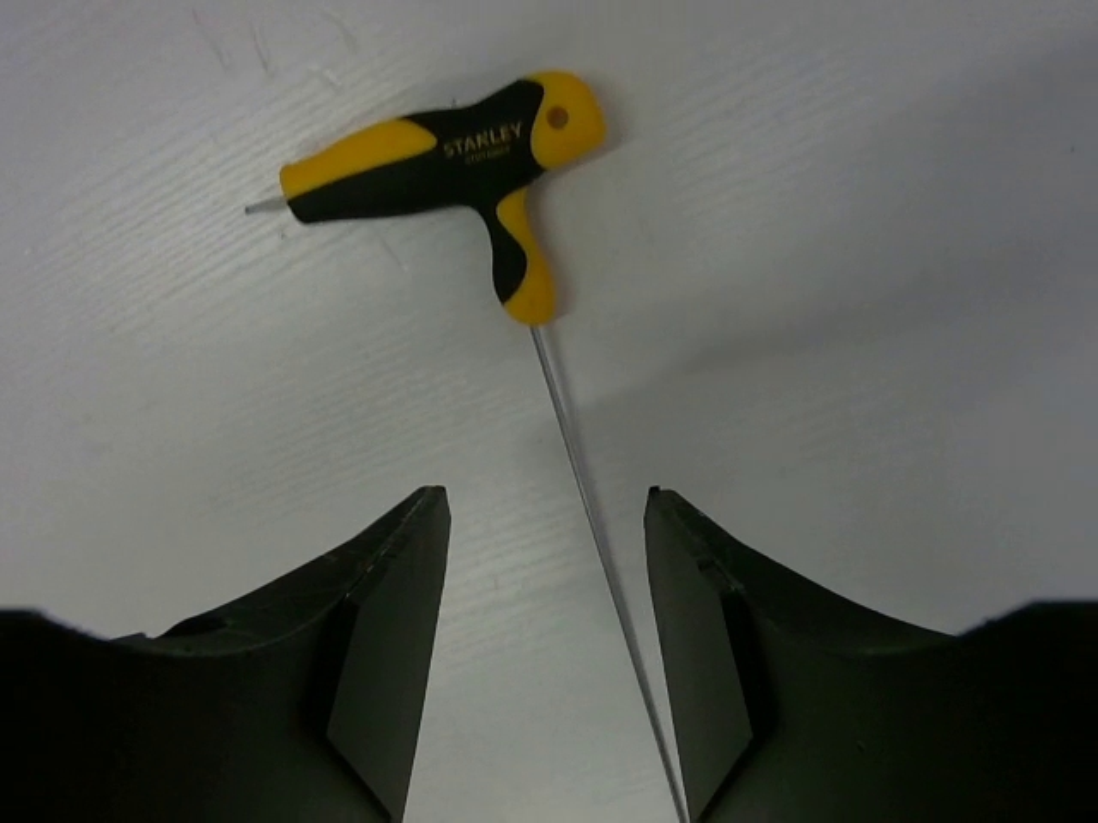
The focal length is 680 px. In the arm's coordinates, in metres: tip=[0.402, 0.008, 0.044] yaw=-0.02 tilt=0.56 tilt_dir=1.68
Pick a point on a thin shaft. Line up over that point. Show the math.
Thin shaft: pixel (584, 489)
Where the gripper would land: (556, 442)
Gap right in the picture ≈ 0.007 m
Gap up in the picture ≈ -0.014 m
Picture right, in the arm's axes = (cos(yaw), sin(yaw)) = (cos(-0.02), sin(-0.02)) = (1.000, -0.020)
Picture up, in the arm's axes = (-sin(yaw), cos(yaw)) = (0.020, 1.000)
Move = gap right × picture right + gap up × picture up = 0.007 × (1.000, -0.020) + (-0.014) × (0.020, 1.000) = (0.007, -0.014) m
New position = tip + move = (0.402, 0.008) + (0.007, -0.014) = (0.409, -0.006) m
Distance to move = √(0.007² + (-0.014)²) = 0.016 m
Lined up before moving (within 0.02 m)? 0.016 < 0.02, so yes
